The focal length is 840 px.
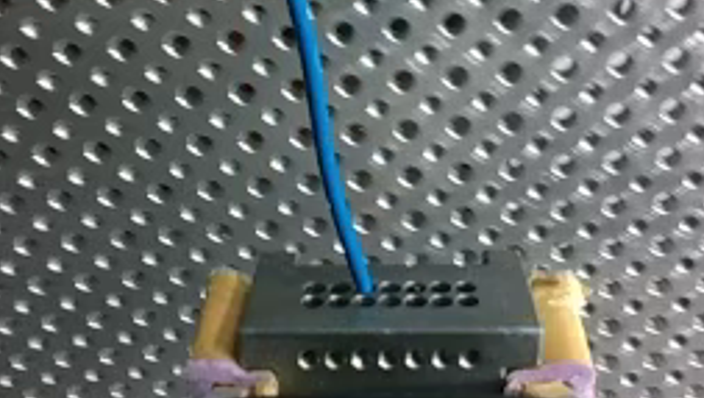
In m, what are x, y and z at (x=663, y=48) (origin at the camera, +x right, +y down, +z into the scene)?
(0.110, -0.053, 0.293)

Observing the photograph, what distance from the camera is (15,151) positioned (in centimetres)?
32.5

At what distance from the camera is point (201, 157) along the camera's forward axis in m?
0.324

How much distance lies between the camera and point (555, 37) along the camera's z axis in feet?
0.958

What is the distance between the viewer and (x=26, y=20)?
0.981 feet

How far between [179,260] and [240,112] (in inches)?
2.88

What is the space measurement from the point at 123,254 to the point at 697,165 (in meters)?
0.230

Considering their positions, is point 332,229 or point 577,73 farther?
point 332,229

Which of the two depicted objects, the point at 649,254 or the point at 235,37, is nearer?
the point at 235,37

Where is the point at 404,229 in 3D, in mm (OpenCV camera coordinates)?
(21, 12, 336)

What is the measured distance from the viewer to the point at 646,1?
0.934 ft

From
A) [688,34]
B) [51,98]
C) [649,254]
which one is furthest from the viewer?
[649,254]

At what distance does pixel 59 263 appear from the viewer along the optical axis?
0.355m

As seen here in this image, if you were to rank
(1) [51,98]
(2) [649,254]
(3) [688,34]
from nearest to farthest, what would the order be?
(3) [688,34] → (1) [51,98] → (2) [649,254]

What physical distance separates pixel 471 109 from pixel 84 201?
15.6cm

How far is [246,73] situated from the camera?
1.003 ft

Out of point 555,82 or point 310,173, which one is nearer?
point 555,82

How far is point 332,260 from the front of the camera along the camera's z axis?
347 millimetres

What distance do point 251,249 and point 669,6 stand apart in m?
0.185

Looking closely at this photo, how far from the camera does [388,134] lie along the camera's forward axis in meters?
0.315

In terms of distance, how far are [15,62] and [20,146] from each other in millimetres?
33

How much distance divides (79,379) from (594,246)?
0.233 metres

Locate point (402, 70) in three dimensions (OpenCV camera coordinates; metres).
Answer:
(0.018, -0.047, 0.306)
